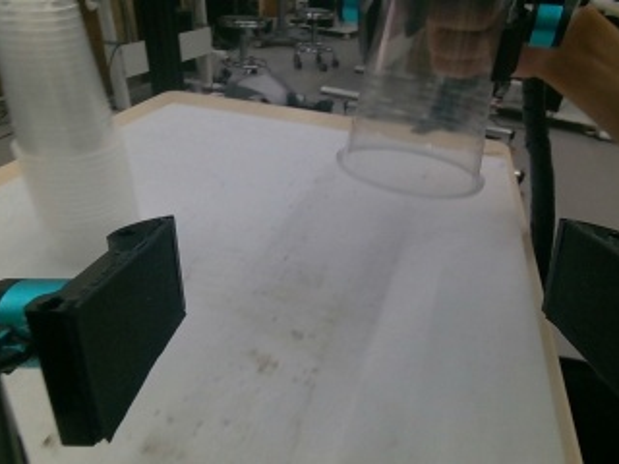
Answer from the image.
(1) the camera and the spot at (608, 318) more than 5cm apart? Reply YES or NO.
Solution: YES
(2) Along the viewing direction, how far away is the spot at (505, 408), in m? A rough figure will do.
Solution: 0.24m
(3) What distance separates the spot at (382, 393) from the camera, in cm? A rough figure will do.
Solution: 25cm
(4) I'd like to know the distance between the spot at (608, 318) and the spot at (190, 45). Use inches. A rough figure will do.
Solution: 103in
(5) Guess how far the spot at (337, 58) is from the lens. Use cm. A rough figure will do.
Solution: 353cm
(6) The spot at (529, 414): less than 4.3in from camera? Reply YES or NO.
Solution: NO
